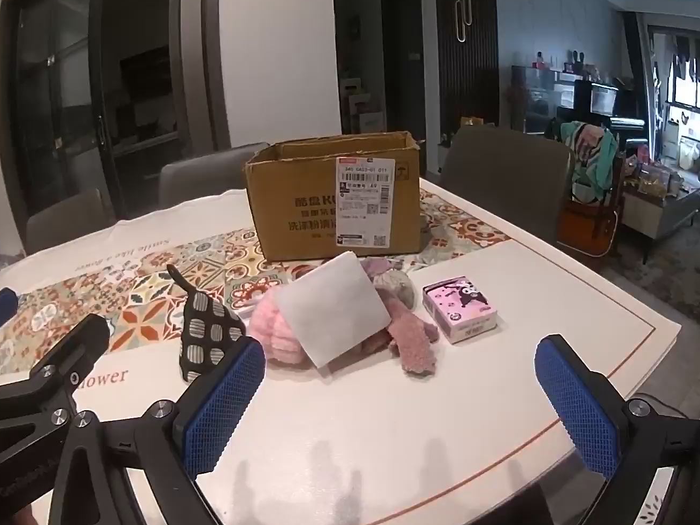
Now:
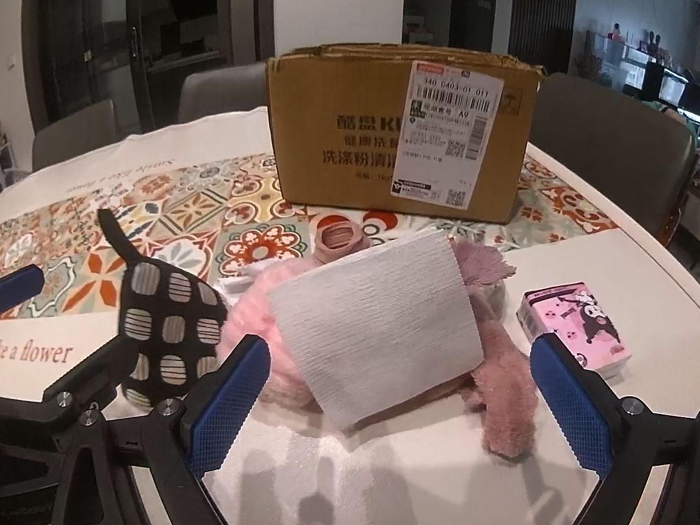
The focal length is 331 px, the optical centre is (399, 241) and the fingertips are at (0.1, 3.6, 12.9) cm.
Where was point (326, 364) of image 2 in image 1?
[306, 326]
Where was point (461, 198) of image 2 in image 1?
[383, 240]
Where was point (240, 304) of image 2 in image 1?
[253, 313]
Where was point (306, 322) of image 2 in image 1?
[293, 305]
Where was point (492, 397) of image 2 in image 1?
[399, 338]
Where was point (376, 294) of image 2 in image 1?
[324, 287]
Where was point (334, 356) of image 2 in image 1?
[309, 321]
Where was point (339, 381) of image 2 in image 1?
[314, 336]
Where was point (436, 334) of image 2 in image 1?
[358, 305]
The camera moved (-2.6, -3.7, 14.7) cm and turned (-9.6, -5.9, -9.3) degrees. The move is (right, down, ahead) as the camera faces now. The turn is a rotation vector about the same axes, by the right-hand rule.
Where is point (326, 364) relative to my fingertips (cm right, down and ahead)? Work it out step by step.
In image 1: (306, 326)
Lens distortion: small
Corrected for the turn = (306, 326) rotated by (9.6, 5.9, 9.3) degrees = (336, 255)
Disparity in y = 255 - 364 = -109 px
Pixels from centre = 255 - 241 = 14 px
Depth = (focal length * move down - pixels from centre * move ahead) / disparity = (331 * (-3.7) - 14 * 14.7) / (-109) = (-1224.7 - 205.8) / (-109) = -1430.5 / (-109) = 13.1 cm
Right of the camera ~ -3.1 cm
Down from the camera ~ 5.2 cm
Offset = (right, down, depth) - fingertips = (-3.1, 5.2, 13.1) - (0.1, 3.6, 12.9) = (-3.2, 1.6, 0.2) cm
Between the fingers? maybe
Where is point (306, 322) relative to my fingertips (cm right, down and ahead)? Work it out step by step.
In image 1: (293, 305)
Lens distortion: small
Corrected for the turn = (293, 305) rotated by (9.6, 5.9, 9.3) degrees = (327, 234)
Disparity in y = 234 - 322 = -88 px
Pixels from centre = 234 - 241 = -7 px
Depth = (focal length * move down - pixels from centre * move ahead) / disparity = (331 * (-3.7) - (-7) * 14.7) / (-88) = (-1224.7 - (-102.9)) / (-88) = -1121.8 / (-88) = 12.7 cm
Right of the camera ~ -3.7 cm
Down from the camera ~ 3.3 cm
Offset = (right, down, depth) - fingertips = (-3.7, 3.3, 12.7) - (0.1, 3.6, 12.9) = (-3.8, -0.3, -0.2) cm
Between the fingers? maybe
